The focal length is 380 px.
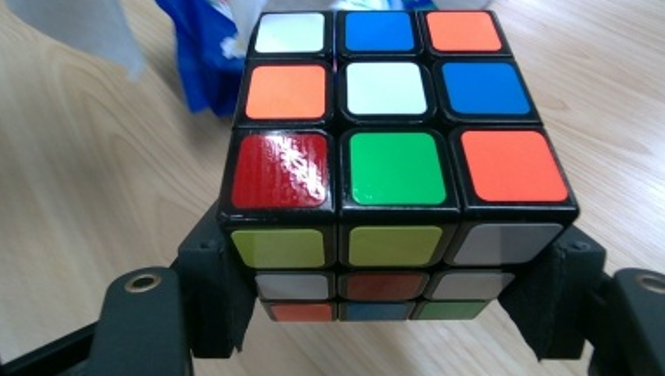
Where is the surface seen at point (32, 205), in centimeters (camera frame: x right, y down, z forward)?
(-14.9, 0.9, 19.1)

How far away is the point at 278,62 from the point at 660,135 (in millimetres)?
246

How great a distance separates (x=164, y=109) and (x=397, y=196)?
20.9cm

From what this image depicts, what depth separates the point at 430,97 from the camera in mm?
76

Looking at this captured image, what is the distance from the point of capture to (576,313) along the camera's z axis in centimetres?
7.0

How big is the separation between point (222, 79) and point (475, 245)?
0.159 meters

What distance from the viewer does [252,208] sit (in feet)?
0.213

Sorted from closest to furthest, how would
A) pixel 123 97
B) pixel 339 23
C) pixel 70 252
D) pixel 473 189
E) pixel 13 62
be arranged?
1. pixel 473 189
2. pixel 339 23
3. pixel 70 252
4. pixel 123 97
5. pixel 13 62

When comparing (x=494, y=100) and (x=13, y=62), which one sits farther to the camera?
(x=13, y=62)

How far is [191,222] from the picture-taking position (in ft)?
0.602

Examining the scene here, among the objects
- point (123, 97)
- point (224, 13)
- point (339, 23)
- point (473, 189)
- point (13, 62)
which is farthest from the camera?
point (13, 62)

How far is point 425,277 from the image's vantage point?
0.081 meters

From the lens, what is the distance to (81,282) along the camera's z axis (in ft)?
0.545

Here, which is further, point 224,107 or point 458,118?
point 224,107

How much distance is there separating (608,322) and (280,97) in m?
0.072

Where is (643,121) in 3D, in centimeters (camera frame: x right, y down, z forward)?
(19.0, -4.1, 22.5)

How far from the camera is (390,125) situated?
73 mm

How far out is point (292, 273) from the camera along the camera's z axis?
0.262 feet

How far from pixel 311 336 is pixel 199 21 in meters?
0.169

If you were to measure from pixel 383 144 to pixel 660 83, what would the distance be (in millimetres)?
282

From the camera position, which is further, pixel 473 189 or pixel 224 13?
pixel 224 13

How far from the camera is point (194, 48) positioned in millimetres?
202

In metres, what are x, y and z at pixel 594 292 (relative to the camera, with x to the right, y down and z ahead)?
(0.048, 0.019, 0.068)
